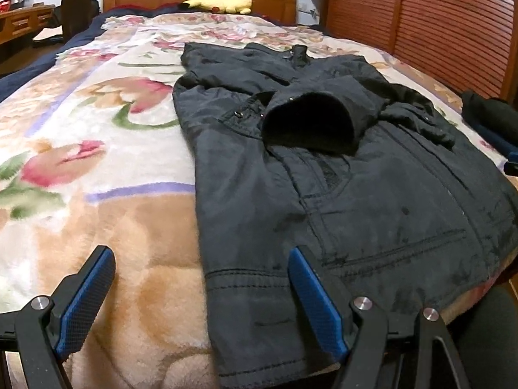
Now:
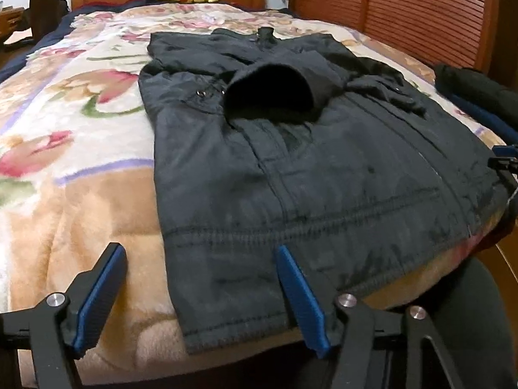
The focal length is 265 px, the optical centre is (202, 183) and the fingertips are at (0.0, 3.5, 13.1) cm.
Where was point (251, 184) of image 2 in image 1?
[293, 223]
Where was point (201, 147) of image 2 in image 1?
[244, 178]
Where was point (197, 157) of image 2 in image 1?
[241, 190]
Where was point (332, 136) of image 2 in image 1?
[370, 173]
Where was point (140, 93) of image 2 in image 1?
[174, 106]
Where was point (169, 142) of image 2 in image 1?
[211, 170]
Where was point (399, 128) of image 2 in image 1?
[429, 163]
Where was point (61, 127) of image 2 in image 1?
[93, 136]
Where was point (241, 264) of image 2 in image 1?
[281, 309]
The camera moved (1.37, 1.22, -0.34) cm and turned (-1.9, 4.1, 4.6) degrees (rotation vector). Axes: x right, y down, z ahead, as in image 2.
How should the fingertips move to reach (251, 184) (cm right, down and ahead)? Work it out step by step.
In image 1: (293, 223)
Lens distortion: too large to triangulate
Estimated depth ≈ 14.0 cm
Right of the camera = (x − centre x) × depth ÷ focal length = (251 − 202) × 14.0 ÷ 265 = 2.6 cm
Down from the camera = (y − centre y) × depth ÷ focal length = (184 − 183) × 14.0 ÷ 265 = 0.1 cm
From the fingertips = (right, down, depth) − fingertips = (2.6, 0.1, 14.0) − (0.0, 3.5, 13.1) = (2.6, -3.4, 0.9) cm
Between the fingers? no
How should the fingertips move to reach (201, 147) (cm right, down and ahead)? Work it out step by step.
In image 1: (244, 178)
Lens distortion: small
Corrected for the turn = (244, 178) rotated by (1.9, -4.1, -4.6) degrees = (224, 167)
Parallax in x = 224 − 201 = 23 px
Pixels from centre = 224 − 202 = 22 px
Depth = (focal length × move right − pixels from centre × move ahead) ÷ parallax = (265 × 1.37 − 22 × (-0.34)) ÷ 23 = (363.05 − (-7.48)) ÷ 23 = 370.53 ÷ 23 = 16.1 cm
Right of the camera = (x − centre x) × depth ÷ focal length = (201 − 202) × 16.1 ÷ 265 = -0.1 cm
Down from the camera = (y − centre y) × depth ÷ focal length = (147 − 183) × 16.1 ÷ 265 = -2.2 cm
From the fingertips = (right, down, depth) − fingertips = (-0.1, -2.2, 16.1) − (0.0, 3.5, 13.1) = (-0.1, -5.7, 3.0) cm
Between the fingers? no
